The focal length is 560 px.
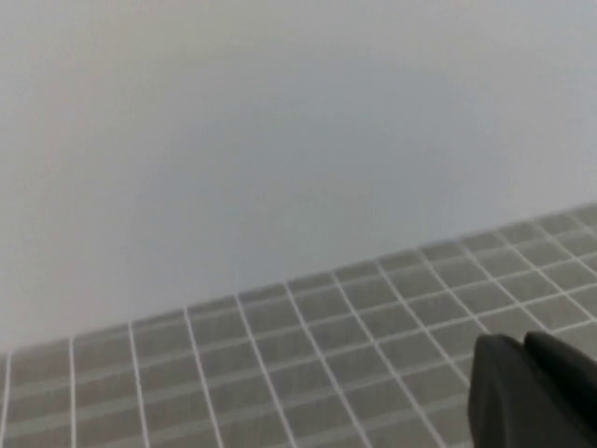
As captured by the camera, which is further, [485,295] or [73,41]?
[485,295]

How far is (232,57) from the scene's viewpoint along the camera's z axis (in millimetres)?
429

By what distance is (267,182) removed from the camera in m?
0.483

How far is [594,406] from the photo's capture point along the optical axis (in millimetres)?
85

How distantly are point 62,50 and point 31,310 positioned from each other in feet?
0.709

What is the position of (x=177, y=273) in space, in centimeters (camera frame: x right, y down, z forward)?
(-10.4, 3.7, 50.1)

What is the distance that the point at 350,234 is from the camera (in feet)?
1.792

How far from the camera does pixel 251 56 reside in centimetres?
43.5

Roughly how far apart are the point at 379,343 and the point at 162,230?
210 mm

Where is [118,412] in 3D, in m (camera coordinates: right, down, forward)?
(-0.134, 0.138, 0.433)

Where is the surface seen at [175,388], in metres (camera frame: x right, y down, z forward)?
(-0.095, 0.126, 0.452)

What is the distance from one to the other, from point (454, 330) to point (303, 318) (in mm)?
136

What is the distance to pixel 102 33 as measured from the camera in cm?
39.4

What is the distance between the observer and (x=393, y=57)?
47.8cm

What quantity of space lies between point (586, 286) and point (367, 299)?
218 millimetres

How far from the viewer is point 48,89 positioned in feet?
1.306

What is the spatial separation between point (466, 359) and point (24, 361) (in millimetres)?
374

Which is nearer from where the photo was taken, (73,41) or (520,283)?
(73,41)

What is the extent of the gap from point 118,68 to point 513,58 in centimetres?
34.5

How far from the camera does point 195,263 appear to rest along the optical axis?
1.647 ft

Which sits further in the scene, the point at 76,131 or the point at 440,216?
the point at 440,216
